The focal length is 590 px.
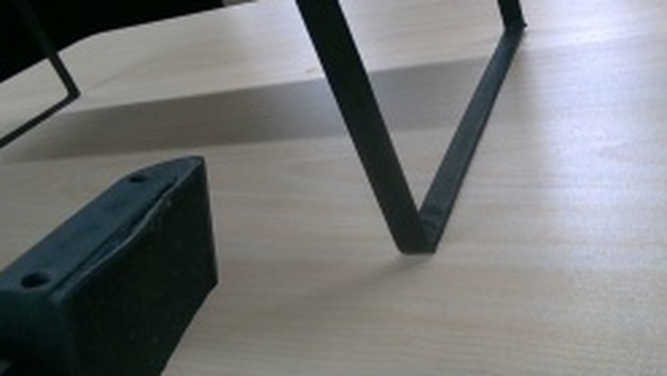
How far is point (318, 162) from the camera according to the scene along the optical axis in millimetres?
363

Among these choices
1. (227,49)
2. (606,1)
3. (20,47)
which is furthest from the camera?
(20,47)

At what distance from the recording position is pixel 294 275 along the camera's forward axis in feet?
0.914

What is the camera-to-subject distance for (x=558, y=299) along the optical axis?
0.696ft

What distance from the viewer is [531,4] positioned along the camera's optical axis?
0.469 m

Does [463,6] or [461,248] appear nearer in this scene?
[461,248]

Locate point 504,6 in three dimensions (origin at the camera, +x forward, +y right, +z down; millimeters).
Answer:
(415, 127, -135)

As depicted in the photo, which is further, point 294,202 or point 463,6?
point 463,6

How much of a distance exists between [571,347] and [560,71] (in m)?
0.215

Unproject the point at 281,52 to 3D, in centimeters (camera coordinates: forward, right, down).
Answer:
(57.0, -4.9, -13.2)

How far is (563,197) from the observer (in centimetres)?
25.6

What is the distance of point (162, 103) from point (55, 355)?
513mm

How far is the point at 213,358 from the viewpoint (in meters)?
0.252

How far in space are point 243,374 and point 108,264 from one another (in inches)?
7.07

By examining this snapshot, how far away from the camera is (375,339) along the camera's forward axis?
0.230 m

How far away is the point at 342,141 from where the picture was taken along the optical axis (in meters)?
0.376

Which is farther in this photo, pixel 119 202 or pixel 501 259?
pixel 501 259

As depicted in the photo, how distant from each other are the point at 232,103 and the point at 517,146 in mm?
264

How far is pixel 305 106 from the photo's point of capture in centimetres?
44.2

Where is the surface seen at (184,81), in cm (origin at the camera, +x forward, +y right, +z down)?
(58.8, -14.3, -10.5)

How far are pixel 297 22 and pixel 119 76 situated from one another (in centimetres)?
21.0

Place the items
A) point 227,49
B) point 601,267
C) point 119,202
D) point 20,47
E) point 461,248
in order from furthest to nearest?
1. point 20,47
2. point 227,49
3. point 461,248
4. point 601,267
5. point 119,202

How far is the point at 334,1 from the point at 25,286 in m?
0.162
